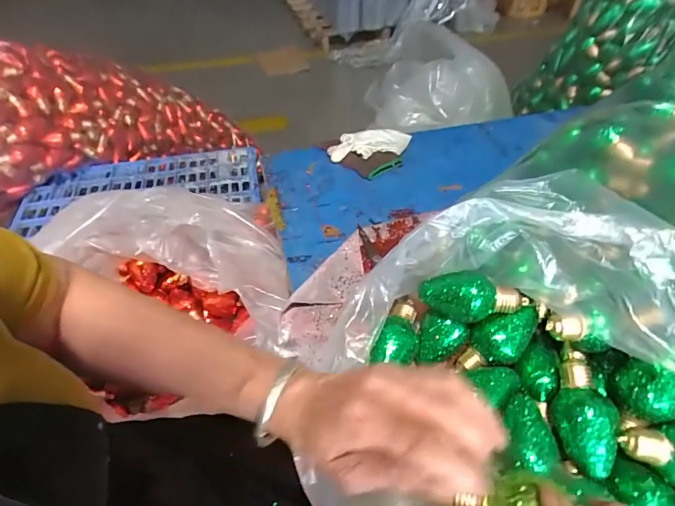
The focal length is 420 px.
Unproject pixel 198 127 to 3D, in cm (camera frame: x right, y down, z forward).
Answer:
(-49.4, -44.5, 146.7)

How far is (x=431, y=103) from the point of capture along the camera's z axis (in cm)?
97.4

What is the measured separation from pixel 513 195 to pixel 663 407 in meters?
0.219

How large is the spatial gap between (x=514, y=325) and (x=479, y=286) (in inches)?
2.39

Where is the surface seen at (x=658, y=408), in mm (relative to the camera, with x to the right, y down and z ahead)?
(270, 131, 354)

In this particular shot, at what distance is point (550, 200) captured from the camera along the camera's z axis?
40.0cm

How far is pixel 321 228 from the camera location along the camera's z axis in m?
0.610

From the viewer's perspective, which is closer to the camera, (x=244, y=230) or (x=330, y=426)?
(x=330, y=426)

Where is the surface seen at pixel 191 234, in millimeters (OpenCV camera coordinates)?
(-254, -31, 717)

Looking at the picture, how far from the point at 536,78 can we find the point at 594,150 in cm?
85.0

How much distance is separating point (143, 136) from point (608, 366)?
129.6cm

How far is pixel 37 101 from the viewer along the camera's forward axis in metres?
1.015

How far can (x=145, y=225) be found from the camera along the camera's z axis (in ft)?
2.202

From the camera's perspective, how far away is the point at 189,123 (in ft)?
4.614

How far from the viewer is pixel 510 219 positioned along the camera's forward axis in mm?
402

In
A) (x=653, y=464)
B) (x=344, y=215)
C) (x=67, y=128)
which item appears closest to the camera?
(x=653, y=464)

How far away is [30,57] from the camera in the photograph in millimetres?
1061

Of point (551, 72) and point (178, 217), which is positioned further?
point (551, 72)

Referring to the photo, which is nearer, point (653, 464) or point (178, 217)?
point (653, 464)

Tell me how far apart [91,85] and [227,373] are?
1172mm

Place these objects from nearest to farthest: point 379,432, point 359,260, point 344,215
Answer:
1. point 379,432
2. point 359,260
3. point 344,215

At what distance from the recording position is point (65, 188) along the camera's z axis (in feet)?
3.655

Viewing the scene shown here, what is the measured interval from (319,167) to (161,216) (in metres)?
0.269
